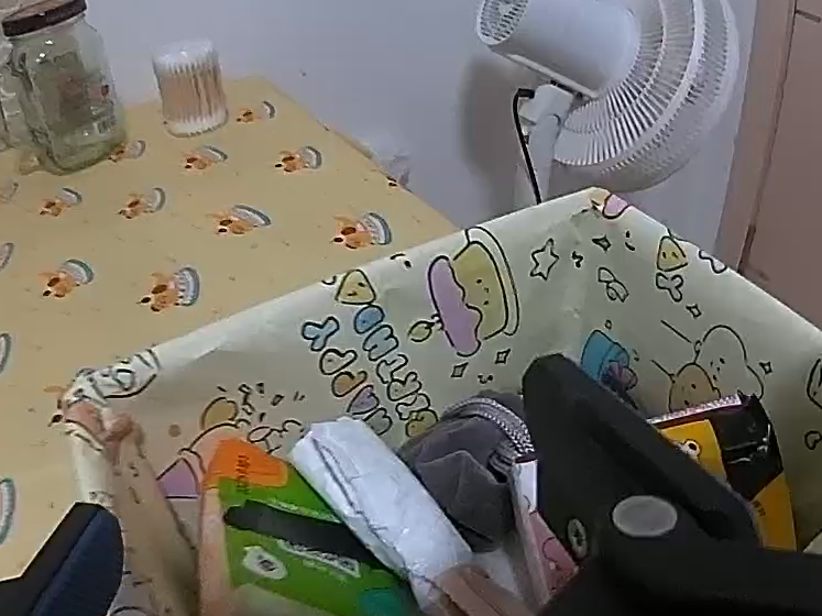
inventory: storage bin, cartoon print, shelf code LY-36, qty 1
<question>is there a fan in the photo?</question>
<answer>yes, there is</answer>
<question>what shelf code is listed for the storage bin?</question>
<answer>the shelf code listed is LY-36.</answer>
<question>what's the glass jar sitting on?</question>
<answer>the table with the patterned yellow cloth</answer>
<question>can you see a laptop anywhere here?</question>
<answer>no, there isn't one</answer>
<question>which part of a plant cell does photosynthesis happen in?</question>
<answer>the chloroplast</answer>
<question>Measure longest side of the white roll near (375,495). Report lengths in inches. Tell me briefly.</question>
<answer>Approximately 2.2 inches.</answer>
